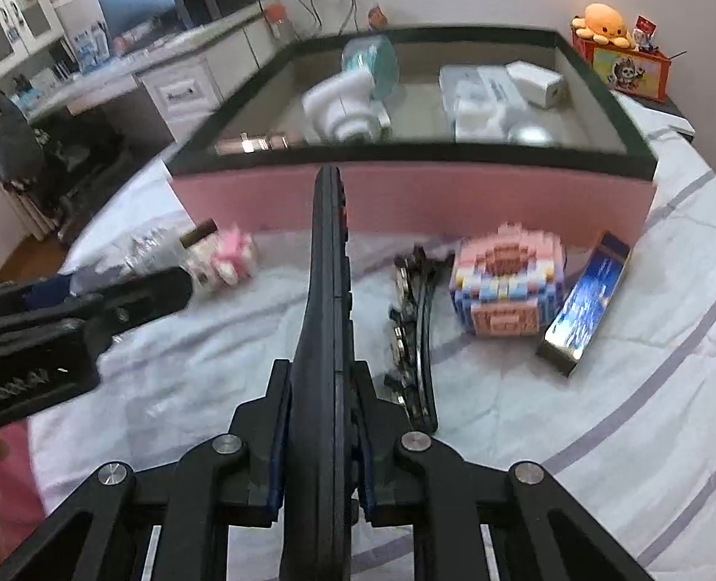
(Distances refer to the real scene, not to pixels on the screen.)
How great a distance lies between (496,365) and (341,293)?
0.275 ft

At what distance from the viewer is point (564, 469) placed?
0.383 feet

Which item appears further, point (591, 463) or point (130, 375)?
point (130, 375)

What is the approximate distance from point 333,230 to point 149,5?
1.775 meters

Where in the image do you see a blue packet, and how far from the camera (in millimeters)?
(584, 310), 144 millimeters

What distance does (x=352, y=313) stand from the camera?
0.183 metres

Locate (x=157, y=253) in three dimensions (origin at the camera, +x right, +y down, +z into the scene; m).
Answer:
(-0.082, -0.015, 0.140)

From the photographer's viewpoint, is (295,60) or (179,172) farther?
(295,60)

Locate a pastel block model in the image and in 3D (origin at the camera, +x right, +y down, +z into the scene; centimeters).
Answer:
(508,282), at (6.2, -0.3, 14.6)

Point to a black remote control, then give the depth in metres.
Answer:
(328, 288), 0.108 metres

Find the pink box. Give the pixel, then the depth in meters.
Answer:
[416,197], 0.186 meters

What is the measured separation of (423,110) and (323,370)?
0.886ft

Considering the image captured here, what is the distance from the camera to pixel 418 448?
75 millimetres

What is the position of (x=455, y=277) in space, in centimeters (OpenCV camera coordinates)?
(4.3, -0.5, 16.1)

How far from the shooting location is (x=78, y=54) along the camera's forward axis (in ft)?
4.738

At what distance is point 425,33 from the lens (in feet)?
1.000

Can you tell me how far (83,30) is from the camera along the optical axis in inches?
52.85

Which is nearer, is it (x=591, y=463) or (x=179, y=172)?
(x=591, y=463)

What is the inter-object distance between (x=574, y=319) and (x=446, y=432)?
0.236 feet

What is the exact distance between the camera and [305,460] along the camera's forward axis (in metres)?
0.079

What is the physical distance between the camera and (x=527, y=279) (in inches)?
5.59
